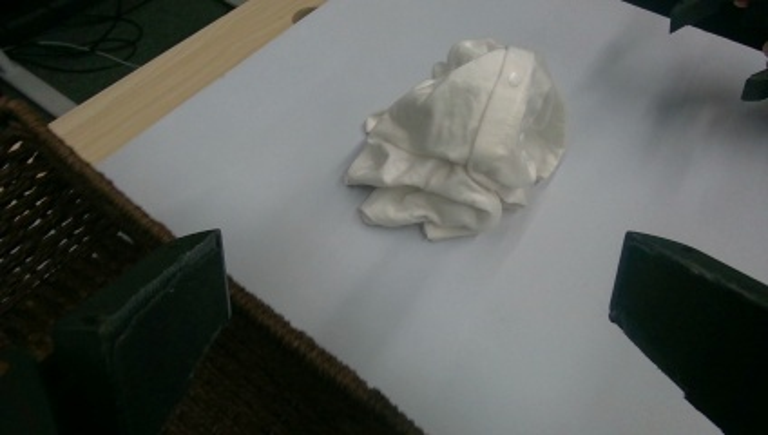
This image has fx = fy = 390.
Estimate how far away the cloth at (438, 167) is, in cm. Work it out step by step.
True size ≈ 16.0 cm
Edges: (372, 224), (548, 75)
Apparent size = √((548 - 372)² + (224 - 75)²) = 231 px
Distance = focal length × true size / apparent size = 390 × 16.0 / 231 = 27.0 cm
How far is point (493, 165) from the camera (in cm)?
25.1
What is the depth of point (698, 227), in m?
0.327
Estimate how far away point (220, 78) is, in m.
0.396
